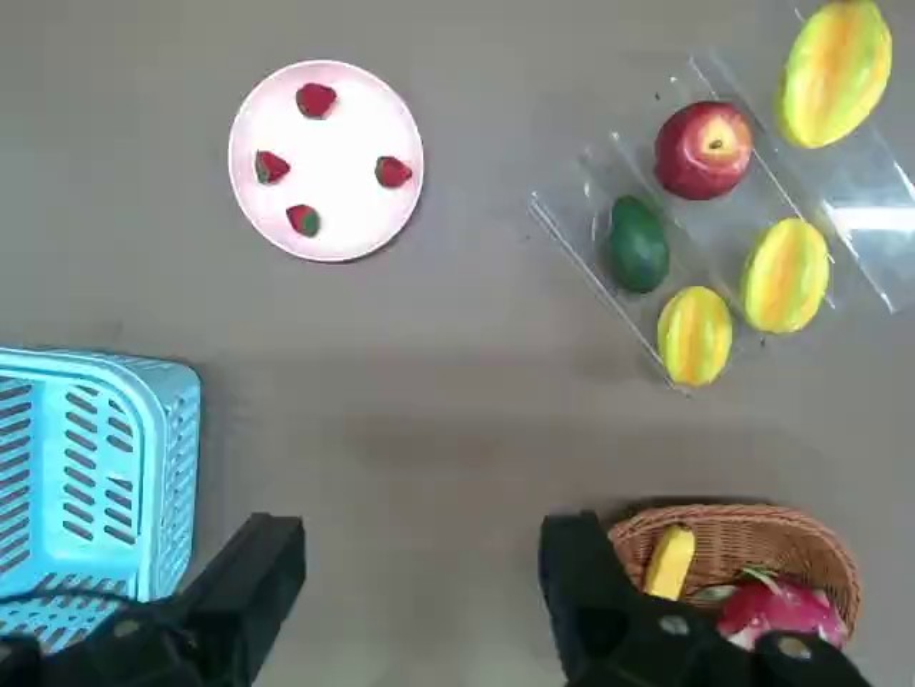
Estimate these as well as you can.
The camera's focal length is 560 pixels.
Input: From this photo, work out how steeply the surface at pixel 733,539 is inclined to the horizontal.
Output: about 11°
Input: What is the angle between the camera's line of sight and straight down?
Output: about 10°
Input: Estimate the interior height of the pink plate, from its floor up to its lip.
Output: about 13 millimetres
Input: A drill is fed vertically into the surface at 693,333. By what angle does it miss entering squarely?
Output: about 30°
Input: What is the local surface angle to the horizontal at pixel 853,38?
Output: about 23°
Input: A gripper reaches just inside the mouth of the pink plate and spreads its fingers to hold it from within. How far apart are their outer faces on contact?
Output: about 182 millimetres
